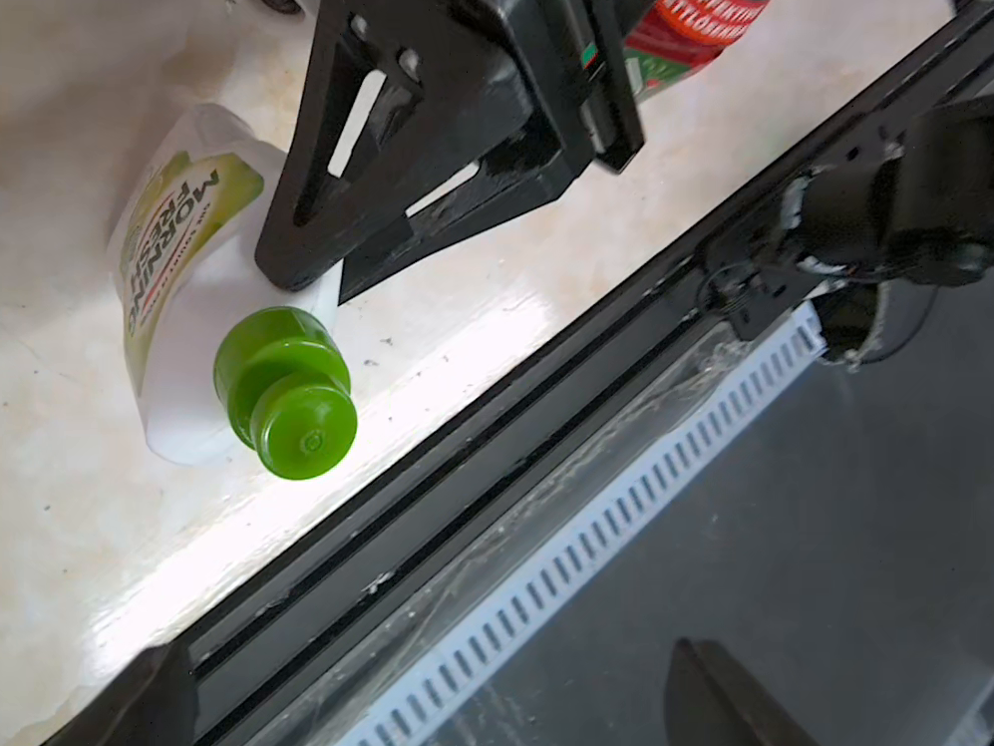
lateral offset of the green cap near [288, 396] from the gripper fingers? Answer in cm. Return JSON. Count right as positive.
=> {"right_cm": -3}
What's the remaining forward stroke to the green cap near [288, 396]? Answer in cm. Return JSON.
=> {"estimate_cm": 6}
